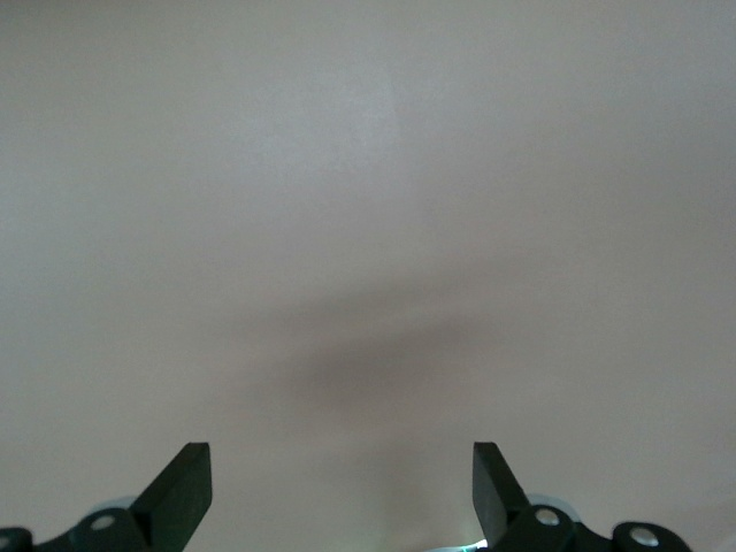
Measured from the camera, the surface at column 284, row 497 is 25.1 in away.
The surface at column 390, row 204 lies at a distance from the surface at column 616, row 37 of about 13.0 in.
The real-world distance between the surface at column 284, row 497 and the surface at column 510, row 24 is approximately 27.0 in.
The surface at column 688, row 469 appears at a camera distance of 25.2 in.
